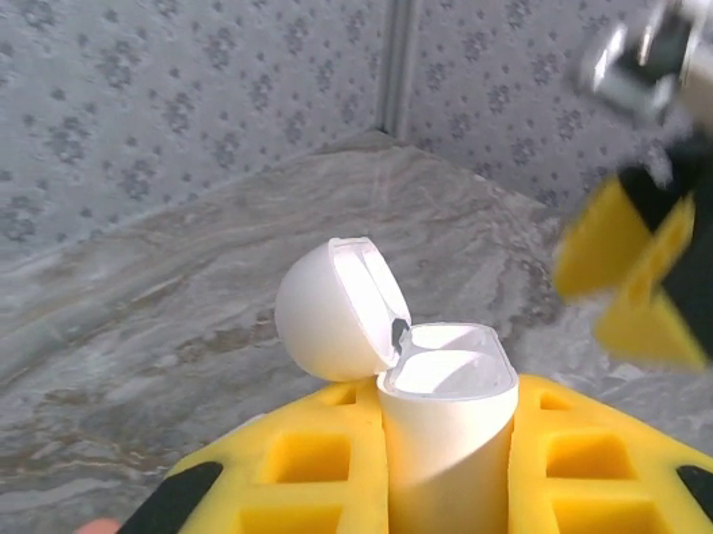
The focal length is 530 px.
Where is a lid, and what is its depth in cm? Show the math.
Position in the image: (341, 311)
Opposite edges: (286, 345), (397, 283)
Apparent size = √((397 - 286)² + (345 - 283)²) = 127 px
True size ≈ 2.0 cm
Depth = focal length × true size / apparent size = 530 × 2.0 / 127 = 8.3 cm
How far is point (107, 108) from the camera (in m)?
0.523
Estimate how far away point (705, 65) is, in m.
0.201
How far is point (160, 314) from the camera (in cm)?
46.7
